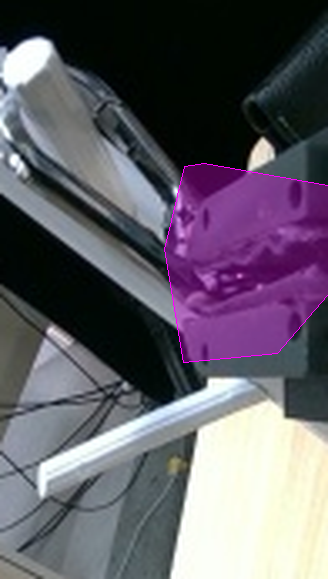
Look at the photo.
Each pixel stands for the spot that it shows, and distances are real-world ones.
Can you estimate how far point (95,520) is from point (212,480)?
~1.310 metres
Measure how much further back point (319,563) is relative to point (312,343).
~0.213 metres
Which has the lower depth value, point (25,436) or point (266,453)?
point (266,453)
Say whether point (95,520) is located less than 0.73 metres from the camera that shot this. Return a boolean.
false
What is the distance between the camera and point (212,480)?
~0.385 metres
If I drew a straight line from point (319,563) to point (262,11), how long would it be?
~1.074 metres
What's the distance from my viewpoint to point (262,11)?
~1.204 metres
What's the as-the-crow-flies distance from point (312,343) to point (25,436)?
~1.870 metres
